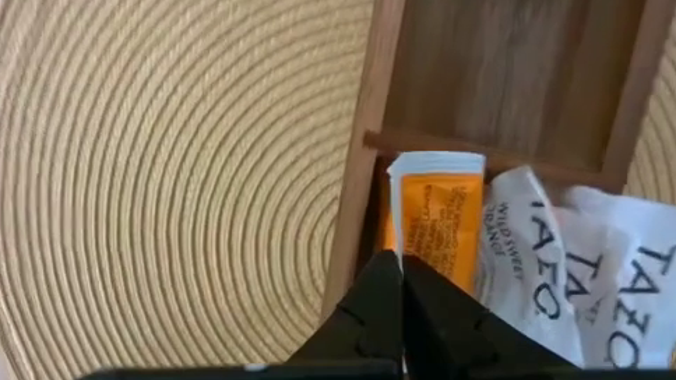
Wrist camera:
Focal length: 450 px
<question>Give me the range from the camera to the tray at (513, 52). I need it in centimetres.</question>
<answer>Roughly 16.4 centimeters from the viewpoint.</answer>
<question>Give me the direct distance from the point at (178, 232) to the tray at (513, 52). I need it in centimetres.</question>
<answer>Somewhere around 15.2 centimeters.</answer>
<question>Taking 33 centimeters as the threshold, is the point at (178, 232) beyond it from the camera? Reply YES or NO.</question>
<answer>NO.</answer>
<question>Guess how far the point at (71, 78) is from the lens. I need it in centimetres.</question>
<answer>18.6 centimeters or so.</answer>
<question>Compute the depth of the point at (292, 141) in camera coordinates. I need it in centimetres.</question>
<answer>I'd say 18.1 centimeters.</answer>
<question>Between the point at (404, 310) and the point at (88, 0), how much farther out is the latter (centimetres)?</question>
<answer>Something like 9.6 centimeters.</answer>
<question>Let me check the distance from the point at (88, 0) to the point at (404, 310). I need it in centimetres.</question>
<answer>That's roughly 17.4 centimeters.</answer>
